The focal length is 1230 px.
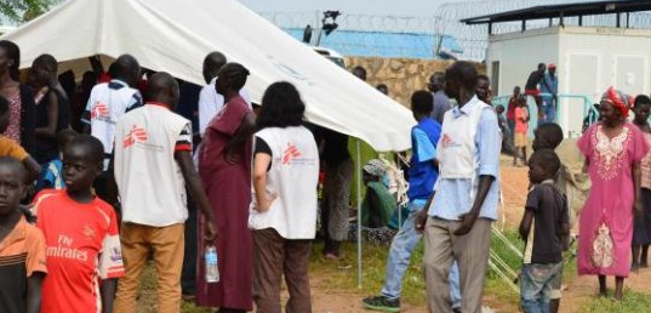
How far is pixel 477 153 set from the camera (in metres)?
7.18

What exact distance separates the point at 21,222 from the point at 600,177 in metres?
6.13

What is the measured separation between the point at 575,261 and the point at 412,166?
418cm

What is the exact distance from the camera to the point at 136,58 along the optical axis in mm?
9271

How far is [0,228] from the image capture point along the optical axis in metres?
4.76

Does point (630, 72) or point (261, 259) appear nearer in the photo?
point (261, 259)

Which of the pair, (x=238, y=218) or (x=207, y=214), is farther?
(x=238, y=218)

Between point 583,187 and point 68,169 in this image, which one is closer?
point 68,169

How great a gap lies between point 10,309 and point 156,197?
2134 millimetres

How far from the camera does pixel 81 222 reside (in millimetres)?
5064

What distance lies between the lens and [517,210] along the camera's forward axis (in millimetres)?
18174

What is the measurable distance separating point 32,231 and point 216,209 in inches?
135

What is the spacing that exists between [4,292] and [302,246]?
2627 millimetres

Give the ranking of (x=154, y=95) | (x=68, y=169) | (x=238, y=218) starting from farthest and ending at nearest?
(x=238, y=218)
(x=154, y=95)
(x=68, y=169)

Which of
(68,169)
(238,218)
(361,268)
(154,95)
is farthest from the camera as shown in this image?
(361,268)

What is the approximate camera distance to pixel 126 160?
6.88 meters

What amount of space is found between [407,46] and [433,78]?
17.4 meters

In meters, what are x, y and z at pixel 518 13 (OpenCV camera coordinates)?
(4.57, -3.38, 29.06)

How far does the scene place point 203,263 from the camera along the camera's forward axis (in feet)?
26.6

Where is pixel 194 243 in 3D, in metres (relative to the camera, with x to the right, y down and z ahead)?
(-0.96, 0.64, 8.99)

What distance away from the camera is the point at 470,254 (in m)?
7.21

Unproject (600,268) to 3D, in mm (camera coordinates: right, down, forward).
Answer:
(2214, 902, 9870)

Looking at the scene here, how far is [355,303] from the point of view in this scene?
31.0ft
